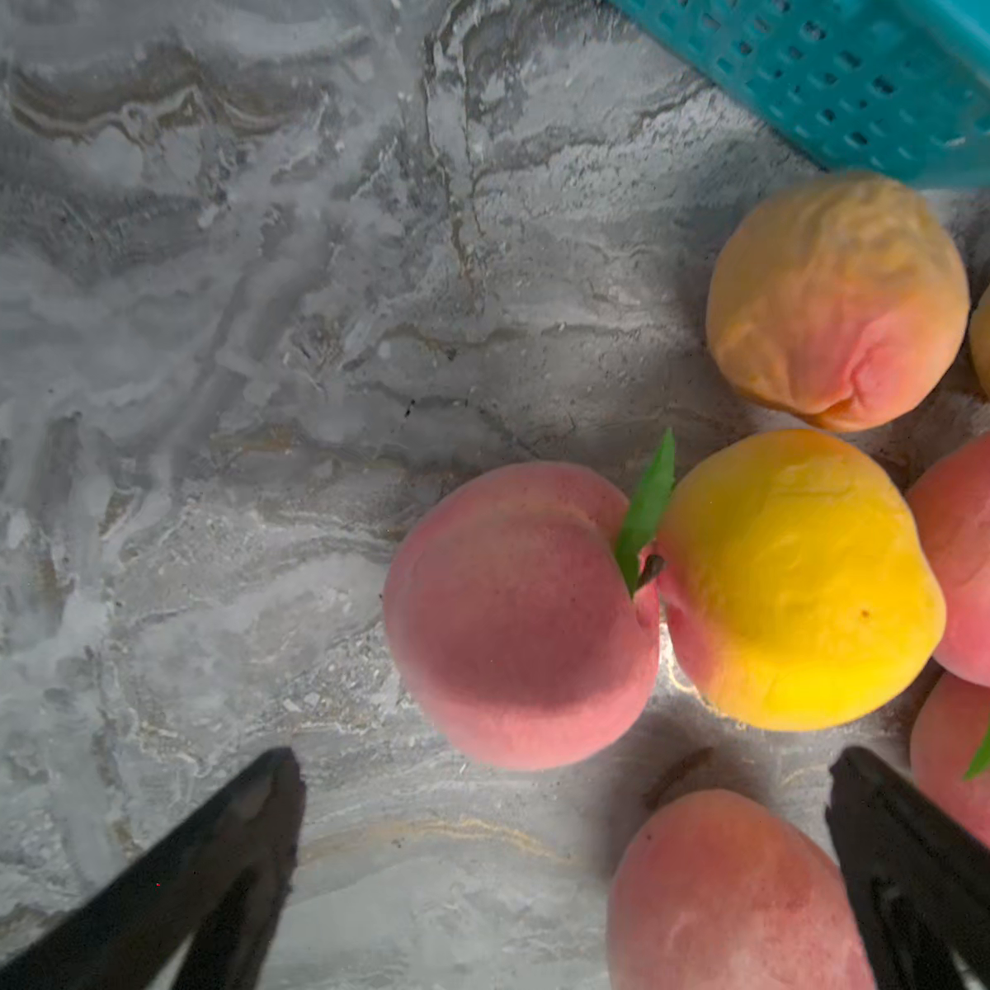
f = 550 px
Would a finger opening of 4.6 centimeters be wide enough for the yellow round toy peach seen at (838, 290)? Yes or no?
no
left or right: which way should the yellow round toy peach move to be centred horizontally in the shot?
left
